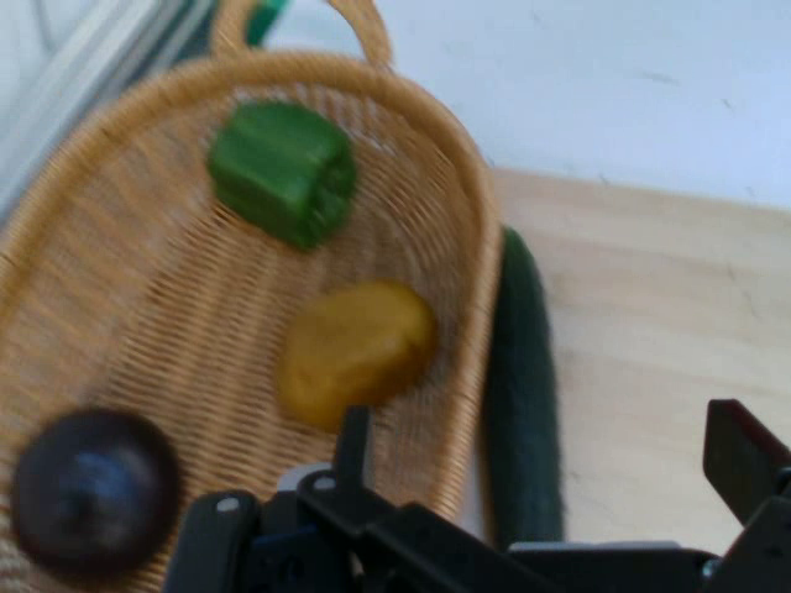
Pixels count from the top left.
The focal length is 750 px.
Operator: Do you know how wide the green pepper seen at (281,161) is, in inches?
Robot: Looks like 3.4 inches.
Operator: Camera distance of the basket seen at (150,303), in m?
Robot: Looks like 0.454 metres.
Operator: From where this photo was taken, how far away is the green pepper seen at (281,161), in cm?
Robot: Around 41.5 centimetres.
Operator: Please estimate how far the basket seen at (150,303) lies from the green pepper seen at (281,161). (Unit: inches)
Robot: About 4.8 inches, straight-line.
